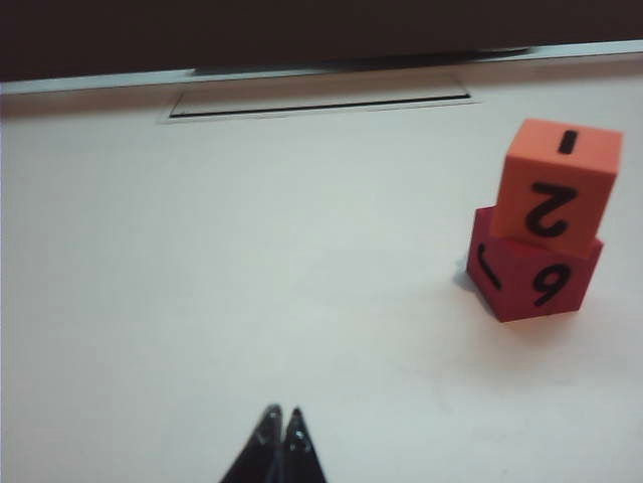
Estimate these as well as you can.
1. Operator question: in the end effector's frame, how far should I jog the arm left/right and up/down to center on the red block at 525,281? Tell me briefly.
Go 11.8 centimeters right and 6.4 centimeters down.
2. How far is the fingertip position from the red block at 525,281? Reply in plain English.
Straight-line range from the fingertips to the red block at 525,281: 20.1 centimeters.
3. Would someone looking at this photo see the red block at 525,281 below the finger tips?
No.
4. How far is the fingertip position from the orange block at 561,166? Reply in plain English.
Straight-line range from the fingertips to the orange block at 561,166: 19.0 centimeters.
